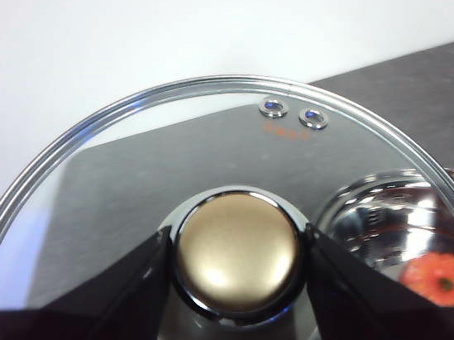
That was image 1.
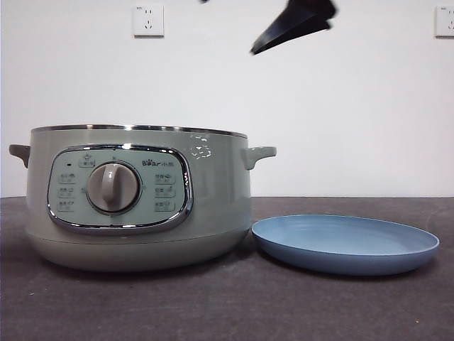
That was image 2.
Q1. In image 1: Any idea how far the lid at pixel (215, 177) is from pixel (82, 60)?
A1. About 346 mm

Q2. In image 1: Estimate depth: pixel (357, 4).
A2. About 741 mm

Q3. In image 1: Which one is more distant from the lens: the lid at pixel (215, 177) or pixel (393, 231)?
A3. The lid at pixel (215, 177)

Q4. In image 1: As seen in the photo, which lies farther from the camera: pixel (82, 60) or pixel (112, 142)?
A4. Pixel (112, 142)

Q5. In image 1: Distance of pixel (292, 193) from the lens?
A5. About 639 mm

